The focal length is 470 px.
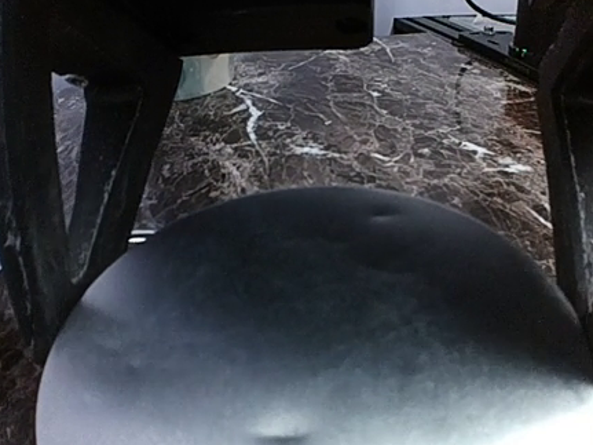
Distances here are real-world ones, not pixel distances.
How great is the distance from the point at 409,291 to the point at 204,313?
3.1cm

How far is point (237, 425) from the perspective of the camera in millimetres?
55

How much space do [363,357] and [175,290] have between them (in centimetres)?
3.1

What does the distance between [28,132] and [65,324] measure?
0.031m

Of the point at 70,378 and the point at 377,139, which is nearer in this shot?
the point at 70,378

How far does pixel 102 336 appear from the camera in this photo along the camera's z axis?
67mm

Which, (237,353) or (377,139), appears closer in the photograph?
(237,353)

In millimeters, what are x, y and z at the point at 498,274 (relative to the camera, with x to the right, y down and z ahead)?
(31, 8, 69)

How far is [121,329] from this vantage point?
0.068m

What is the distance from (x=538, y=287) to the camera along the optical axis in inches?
2.61

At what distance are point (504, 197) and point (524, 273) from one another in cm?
15.2

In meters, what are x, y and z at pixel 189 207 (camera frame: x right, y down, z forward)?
(-0.049, -0.007, 0.212)

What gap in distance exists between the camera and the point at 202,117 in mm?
293

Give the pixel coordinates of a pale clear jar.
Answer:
[205, 73]

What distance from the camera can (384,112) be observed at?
0.287 meters

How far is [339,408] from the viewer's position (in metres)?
0.056

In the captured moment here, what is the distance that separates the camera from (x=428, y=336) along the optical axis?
0.204ft

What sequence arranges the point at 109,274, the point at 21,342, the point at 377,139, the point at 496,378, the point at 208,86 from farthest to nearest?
the point at 208,86, the point at 377,139, the point at 21,342, the point at 109,274, the point at 496,378
